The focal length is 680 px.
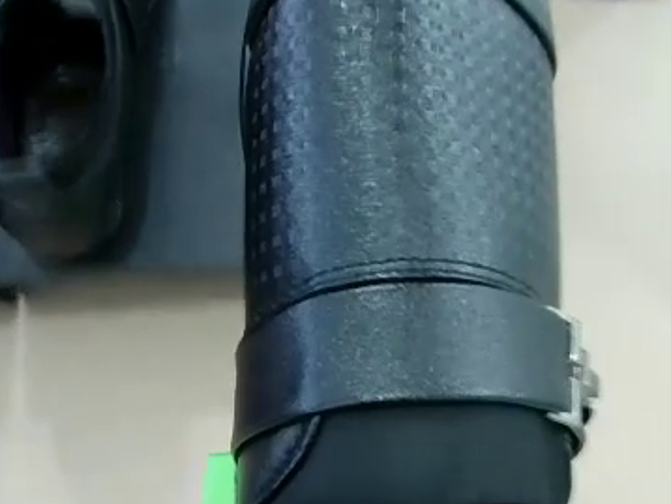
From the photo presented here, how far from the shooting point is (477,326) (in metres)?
0.11

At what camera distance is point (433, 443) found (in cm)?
10.3

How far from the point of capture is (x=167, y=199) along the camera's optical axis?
0.36 meters

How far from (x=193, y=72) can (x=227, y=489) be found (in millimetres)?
303

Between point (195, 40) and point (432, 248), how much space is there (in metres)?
0.31

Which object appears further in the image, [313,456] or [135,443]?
[135,443]

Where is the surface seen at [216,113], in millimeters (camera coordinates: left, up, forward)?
(65, 78, 374)

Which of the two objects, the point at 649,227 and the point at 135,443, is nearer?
the point at 135,443

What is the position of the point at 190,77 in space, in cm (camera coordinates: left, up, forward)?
(8.1, 10.1, 37.7)

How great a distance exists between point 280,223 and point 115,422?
296mm

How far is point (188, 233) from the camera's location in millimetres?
357

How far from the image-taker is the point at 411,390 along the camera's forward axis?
0.10 metres

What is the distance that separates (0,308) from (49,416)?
8.2 centimetres

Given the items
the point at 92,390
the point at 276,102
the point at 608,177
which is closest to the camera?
the point at 276,102

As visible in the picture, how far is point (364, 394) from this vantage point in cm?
10.3

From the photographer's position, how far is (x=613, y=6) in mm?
561

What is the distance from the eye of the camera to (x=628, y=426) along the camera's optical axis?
0.39 metres

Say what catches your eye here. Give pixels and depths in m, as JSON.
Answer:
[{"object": "low flat black stand", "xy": [203, 88], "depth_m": 0.376}]
